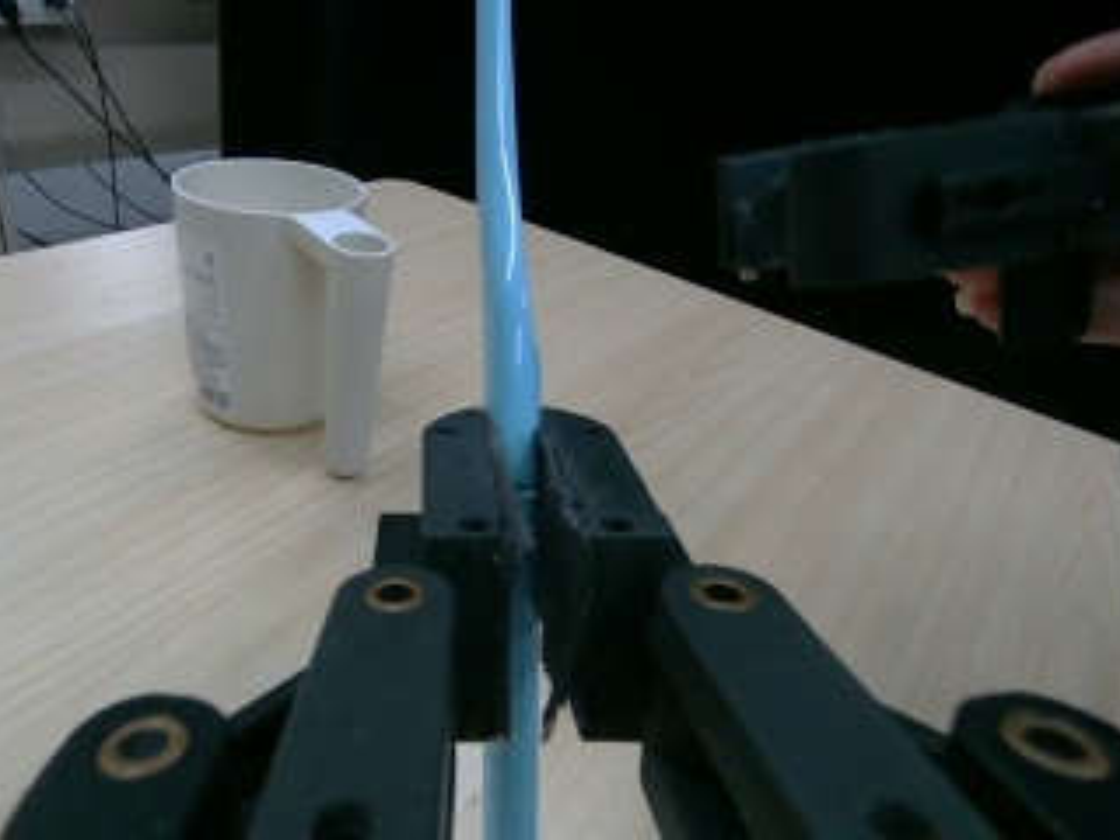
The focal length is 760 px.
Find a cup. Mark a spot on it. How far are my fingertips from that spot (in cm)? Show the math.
Where the fingertips would meet: pixel (516, 470), depth: about 11.4 cm
Cup: pixel (285, 253), depth: about 27.7 cm
Forward = object depth - fingertip depth = 27.7 - 11.4 = 16.3 cm
Right of the fingertips: about -7.0 cm
Down from the fingertips: about -6.8 cm
Straight-line distance = sqrt(forward^2 + right^2 + down^2) = sqrt(16.3^2 + (-7.0)^2 + (-6.8)^2) = 19.0 cm
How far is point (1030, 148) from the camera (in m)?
0.13
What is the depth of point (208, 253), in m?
0.28
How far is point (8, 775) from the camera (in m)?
0.19
